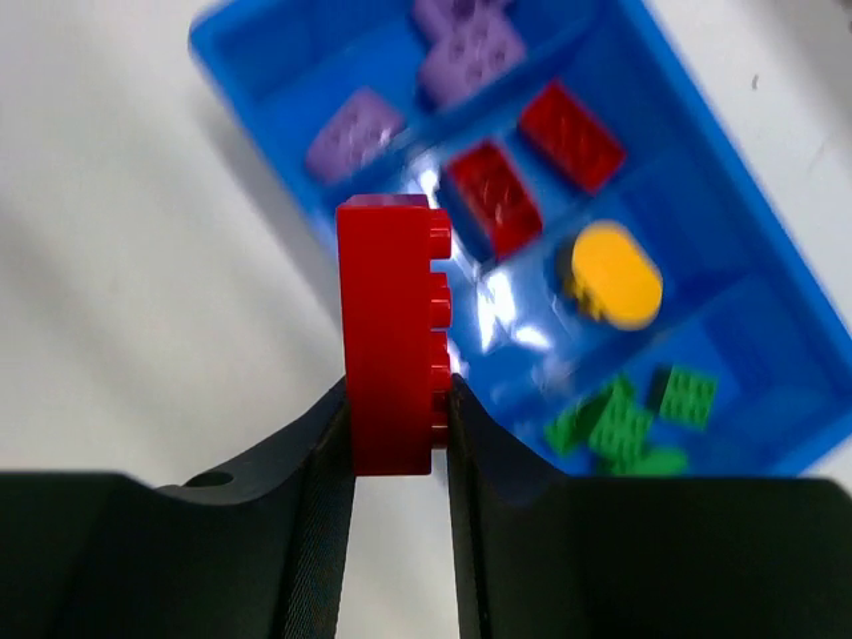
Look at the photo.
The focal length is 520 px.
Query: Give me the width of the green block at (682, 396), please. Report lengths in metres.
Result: My estimate is 0.036 m.
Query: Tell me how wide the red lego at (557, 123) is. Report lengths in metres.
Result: My estimate is 0.035 m.
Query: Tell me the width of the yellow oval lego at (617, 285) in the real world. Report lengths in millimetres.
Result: Roughly 65 mm.
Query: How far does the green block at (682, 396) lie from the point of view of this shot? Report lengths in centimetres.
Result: 31.9 cm, roughly.
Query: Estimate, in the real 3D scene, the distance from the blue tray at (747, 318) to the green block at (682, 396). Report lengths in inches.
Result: About 2.4 in apart.
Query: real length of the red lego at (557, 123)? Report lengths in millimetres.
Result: I make the red lego at (557, 123) about 64 mm.
